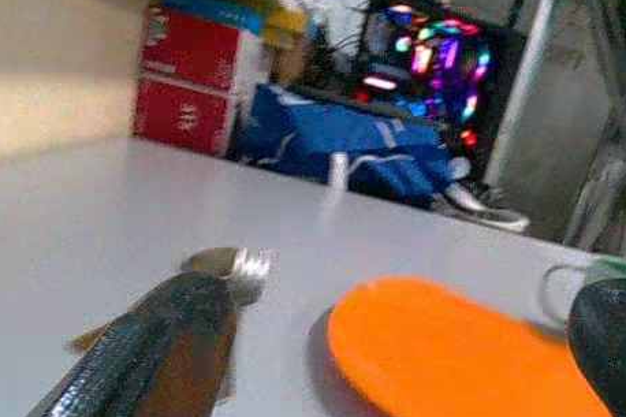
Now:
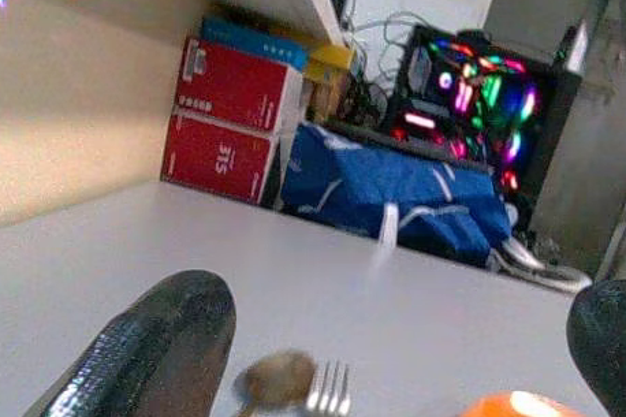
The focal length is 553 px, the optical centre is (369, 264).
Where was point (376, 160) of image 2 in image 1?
[326, 115]
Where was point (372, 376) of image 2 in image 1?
[290, 271]
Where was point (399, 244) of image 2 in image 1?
[349, 189]
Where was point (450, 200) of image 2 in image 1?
[393, 149]
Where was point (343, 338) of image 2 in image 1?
[273, 248]
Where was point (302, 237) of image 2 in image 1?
[257, 182]
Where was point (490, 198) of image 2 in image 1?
[433, 148]
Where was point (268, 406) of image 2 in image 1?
hidden
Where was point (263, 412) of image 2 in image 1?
hidden
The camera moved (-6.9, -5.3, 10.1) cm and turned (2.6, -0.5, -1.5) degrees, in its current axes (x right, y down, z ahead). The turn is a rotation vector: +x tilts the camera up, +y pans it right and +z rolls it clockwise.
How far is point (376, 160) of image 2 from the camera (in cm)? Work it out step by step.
Same point in image 1: (326, 115)
Lens distortion: small
With the camera's turn undone = (326, 115) rotated by (-2.6, 0.5, 1.5) degrees = (335, 141)
Shift in x = 335 - 376 = -41 px
Pixels from centre = 335 - 369 = -34 px
Depth = (focal length * move right - pixels from centre * move ahead) / shift = (553 * (-6.9) - (-34) * 10.1) / (-41) = (-3815.7 - (-343.4)) / (-41) = -3472.3 / (-41) = 84.7 cm
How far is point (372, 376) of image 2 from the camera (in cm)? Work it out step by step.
Same point in image 1: (290, 271)
Lens distortion: small
With the camera's turn undone = (290, 271) rotated by (-2.6, 0.5, 1.5) degrees = (294, 294)
Shift in y = 294 - 376 = -82 px
Pixels from centre = 294 - 264 = 30 px
Depth = (focal length * move down - pixels from centre * move ahead) / shift = (553 * (-5.3) - 30 * 10.1) / (-82) = (-2930.9 - 303) / (-82) = -3233.9 / (-82) = 39.4 cm
